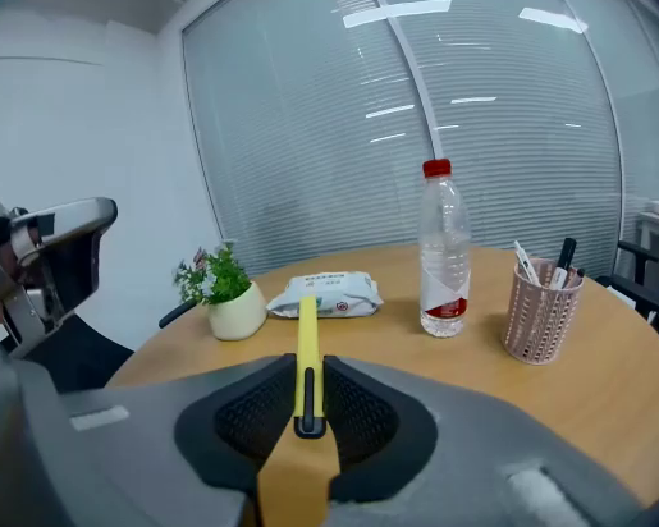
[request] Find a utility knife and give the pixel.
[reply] 309,340
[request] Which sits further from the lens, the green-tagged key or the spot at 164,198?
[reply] Not in the image
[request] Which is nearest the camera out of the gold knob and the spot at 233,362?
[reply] Not in this picture
